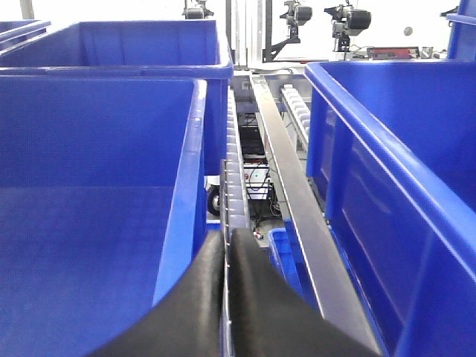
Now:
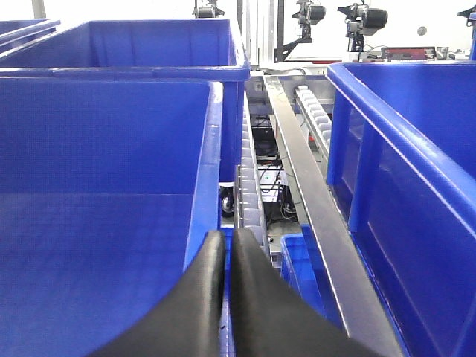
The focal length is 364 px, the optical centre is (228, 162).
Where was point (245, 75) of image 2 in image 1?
[228, 73]
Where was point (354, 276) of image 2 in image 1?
[327, 256]
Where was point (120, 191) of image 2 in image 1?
[110, 184]
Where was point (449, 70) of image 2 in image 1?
[418, 68]
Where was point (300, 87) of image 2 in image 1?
[285, 86]
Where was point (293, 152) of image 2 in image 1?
[276, 146]
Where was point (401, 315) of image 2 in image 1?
[368, 291]
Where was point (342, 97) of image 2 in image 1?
[317, 93]
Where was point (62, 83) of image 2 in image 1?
[55, 82]
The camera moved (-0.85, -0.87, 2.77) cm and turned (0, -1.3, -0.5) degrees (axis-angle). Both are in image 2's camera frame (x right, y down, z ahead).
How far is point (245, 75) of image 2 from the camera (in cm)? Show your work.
In image 1: (228, 73)
Lens distortion: small
Corrected for the turn = (228, 73) rotated by (0, 1.3, 0.5) degrees = (237, 73)
Parallax in x = 237 − 245 = -8 px, too small to triangulate
Estimated depth ≈ 44.9 cm
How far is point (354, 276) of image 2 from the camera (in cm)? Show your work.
In image 1: (327, 256)
Lens distortion: small
Corrected for the turn = (327, 256) rotated by (0, 1.3, 0.5) degrees = (335, 258)
Parallax in x = 335 − 354 = -19 px
Pixels from centre = 335 − 228 = 107 px
Depth = (focal length × move right − pixels from centre × move ahead) ÷ parallax = (364 × (-0.85) − 107 × 2.77) ÷ (-19) = (-309.4 − 296.39) ÷ (-19) = -605.79 ÷ (-19) = 31.9 cm
